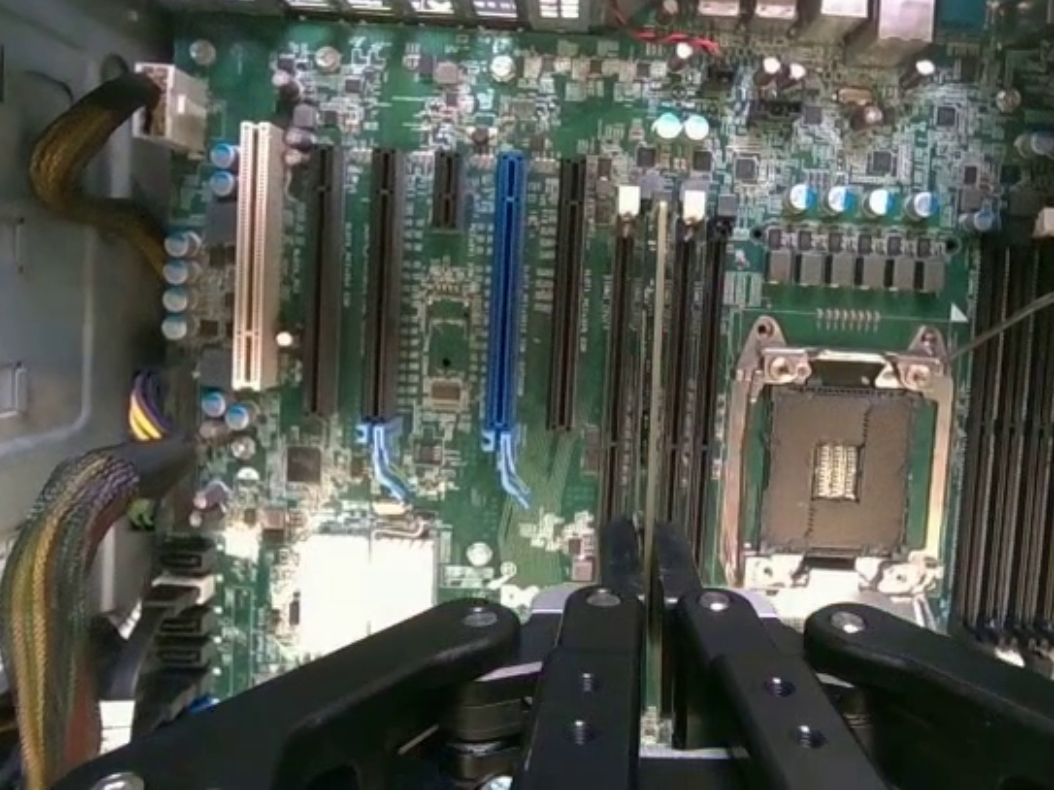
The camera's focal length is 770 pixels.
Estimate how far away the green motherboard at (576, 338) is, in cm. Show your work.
True span ≈ 27.0 cm
Endpoints: (175, 358), (974, 320)
Span in pixels = √((974 - 175)² + (358 - 320)²) = 800 px
Distance from the camera = focal length × true span / span in pixels = 770 × 27.0 / 800 = 26.0 cm
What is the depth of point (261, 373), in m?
0.242
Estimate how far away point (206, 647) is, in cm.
25.6
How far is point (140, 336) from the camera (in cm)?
24.9
